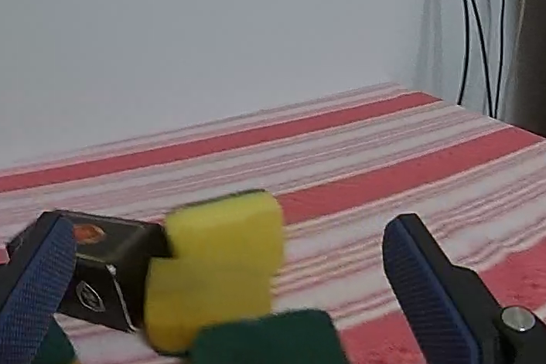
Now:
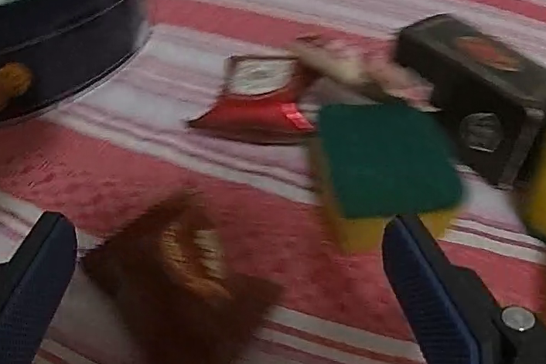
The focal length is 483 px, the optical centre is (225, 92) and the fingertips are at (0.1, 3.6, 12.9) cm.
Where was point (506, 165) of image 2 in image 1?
[124, 313]
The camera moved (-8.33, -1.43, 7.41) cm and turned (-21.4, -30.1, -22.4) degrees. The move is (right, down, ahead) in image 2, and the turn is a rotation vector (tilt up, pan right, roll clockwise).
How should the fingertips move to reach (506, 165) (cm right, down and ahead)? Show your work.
Match in image 1: (124, 313)
Lens distortion: too large to triangulate
Depth by eye ≈ 21.1 cm
Right of the camera ≈ 14.1 cm
Down from the camera ≈ 3.7 cm
From the fingertips = (right, down, depth) - fingertips = (14.1, 3.7, 21.1) - (0.1, 3.6, 12.9) = (14.0, 0.1, 8.2) cm
Would the fingertips close on that exact spot? no
